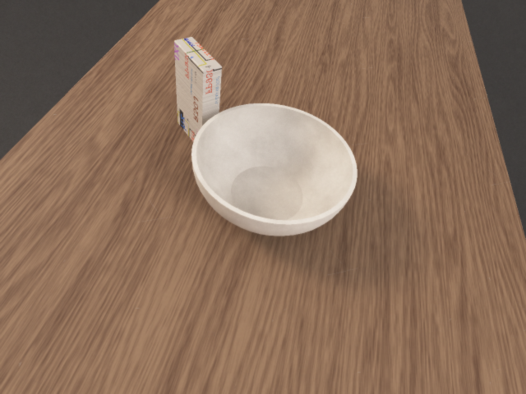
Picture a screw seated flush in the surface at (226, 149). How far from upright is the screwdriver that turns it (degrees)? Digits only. 49
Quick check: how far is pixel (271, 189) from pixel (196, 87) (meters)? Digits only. 0.13
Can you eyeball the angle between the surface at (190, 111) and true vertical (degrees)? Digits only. 0
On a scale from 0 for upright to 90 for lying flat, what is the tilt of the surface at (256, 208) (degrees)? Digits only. 90
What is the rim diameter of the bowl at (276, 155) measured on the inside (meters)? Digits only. 0.15
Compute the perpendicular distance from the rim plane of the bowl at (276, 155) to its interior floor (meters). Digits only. 0.05
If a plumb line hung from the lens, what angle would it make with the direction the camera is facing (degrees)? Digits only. 40
